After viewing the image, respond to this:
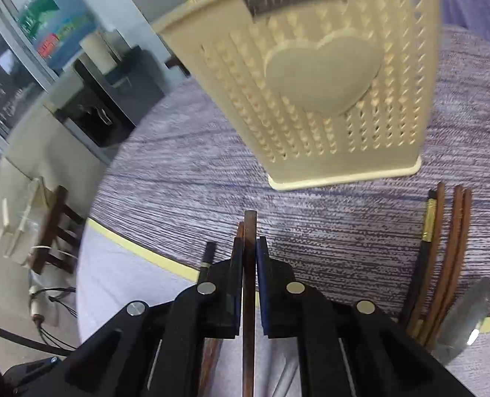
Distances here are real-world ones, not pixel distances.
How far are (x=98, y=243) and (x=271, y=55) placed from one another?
1.026 ft

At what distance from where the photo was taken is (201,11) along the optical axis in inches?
2.68

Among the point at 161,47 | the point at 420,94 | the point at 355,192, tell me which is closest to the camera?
the point at 420,94

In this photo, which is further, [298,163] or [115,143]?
[115,143]

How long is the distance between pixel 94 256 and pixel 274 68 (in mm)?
315

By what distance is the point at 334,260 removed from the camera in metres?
0.140

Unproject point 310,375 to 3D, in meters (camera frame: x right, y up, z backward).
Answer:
(0.016, -0.045, -0.043)

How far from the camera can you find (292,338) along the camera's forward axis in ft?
0.407

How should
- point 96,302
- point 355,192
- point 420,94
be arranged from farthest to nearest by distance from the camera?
point 96,302 > point 355,192 > point 420,94

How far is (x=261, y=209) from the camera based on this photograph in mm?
187

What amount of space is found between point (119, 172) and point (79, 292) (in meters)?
0.206

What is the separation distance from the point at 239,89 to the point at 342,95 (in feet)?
0.169

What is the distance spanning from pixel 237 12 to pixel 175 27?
0.028m

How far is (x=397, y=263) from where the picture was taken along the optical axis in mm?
118

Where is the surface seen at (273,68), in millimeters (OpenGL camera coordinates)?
(13, 58, -91)

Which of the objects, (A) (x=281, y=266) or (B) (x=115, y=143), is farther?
(B) (x=115, y=143)

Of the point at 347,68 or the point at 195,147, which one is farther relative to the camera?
the point at 195,147

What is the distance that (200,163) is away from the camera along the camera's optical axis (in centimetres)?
25.4

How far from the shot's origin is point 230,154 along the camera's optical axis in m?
0.239

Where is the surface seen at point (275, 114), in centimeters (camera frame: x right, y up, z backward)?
(1.7, 4.5, -11.7)

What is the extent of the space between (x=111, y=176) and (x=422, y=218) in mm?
430

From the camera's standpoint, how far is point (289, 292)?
3.04 inches

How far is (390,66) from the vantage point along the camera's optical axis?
75mm
